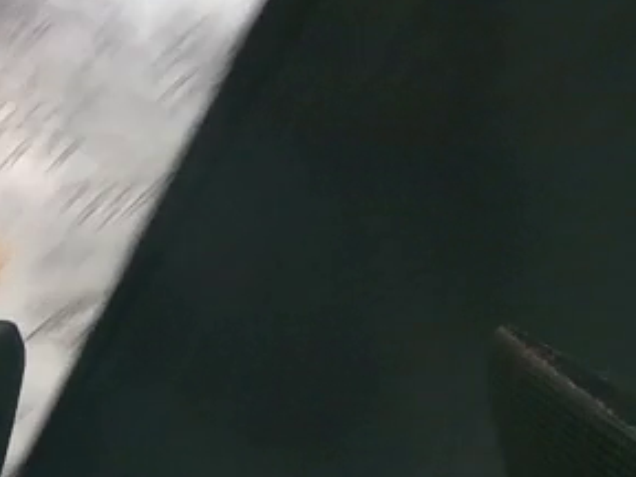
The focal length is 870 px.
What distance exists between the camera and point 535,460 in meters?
0.128

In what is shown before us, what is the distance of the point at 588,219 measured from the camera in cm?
19.1

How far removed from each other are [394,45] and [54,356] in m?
0.106

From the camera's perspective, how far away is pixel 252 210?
0.195 metres

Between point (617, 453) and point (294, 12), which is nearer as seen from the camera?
point (617, 453)

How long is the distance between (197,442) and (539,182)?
9.8 centimetres

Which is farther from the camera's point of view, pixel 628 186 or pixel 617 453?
pixel 628 186

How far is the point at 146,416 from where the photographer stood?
204 mm

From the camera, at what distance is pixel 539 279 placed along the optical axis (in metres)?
0.194

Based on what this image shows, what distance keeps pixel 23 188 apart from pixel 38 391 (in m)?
0.049

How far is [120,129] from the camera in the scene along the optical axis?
0.633ft

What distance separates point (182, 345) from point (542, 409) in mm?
99

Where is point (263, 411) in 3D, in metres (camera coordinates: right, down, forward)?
(-0.013, 0.041, 0.202)

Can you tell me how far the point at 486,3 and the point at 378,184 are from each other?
44mm

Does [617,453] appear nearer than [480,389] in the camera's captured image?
Yes

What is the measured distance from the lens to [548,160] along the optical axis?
189 millimetres

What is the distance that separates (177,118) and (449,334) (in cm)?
7.8

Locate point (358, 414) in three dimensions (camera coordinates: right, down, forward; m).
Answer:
(0.009, 0.041, 0.201)

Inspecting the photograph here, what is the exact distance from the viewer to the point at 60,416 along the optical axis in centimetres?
20.5

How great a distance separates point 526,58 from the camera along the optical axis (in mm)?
186

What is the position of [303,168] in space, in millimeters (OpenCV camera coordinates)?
(-3, -15, 193)
